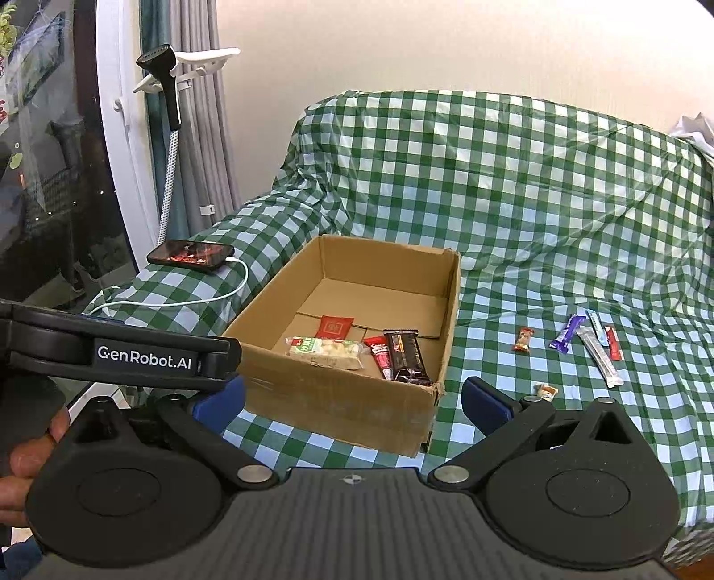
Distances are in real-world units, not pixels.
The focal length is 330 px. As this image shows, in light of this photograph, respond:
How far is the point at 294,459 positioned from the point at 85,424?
1.239 ft

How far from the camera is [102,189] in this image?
915mm

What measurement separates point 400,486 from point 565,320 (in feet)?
2.241

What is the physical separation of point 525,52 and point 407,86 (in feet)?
1.199

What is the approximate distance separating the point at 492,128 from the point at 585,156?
0.811 ft

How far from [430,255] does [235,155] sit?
2.969 feet

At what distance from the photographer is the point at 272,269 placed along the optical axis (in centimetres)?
62.6

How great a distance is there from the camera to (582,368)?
48.4 centimetres

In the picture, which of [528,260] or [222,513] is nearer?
[222,513]

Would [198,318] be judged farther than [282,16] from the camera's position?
No

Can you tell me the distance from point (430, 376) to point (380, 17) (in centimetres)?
95.4

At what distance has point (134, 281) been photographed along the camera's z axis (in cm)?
45.4

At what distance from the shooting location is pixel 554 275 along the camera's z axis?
0.688 metres

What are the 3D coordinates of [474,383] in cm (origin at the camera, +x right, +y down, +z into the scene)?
(4.6, 3.3, 11.9)

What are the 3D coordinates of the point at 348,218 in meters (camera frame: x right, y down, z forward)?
(-0.015, -0.203, 0.838)

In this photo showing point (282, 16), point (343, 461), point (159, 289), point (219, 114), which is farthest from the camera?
point (219, 114)

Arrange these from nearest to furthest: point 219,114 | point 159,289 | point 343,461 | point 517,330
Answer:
point 343,461 < point 159,289 < point 517,330 < point 219,114

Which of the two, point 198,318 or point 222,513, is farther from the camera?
point 198,318

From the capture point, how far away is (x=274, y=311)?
0.532 m

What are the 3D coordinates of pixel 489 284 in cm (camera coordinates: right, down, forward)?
(30.5, -3.1, 71.2)

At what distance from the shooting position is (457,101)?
0.683m

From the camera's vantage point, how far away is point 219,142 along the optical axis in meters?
1.028

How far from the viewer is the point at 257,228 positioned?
65.1cm
